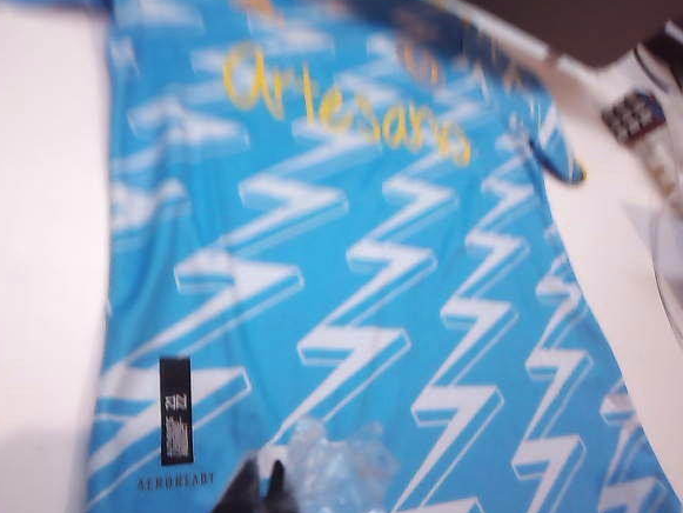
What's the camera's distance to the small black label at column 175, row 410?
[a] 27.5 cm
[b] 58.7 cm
a
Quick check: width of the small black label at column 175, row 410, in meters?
0.016 m.
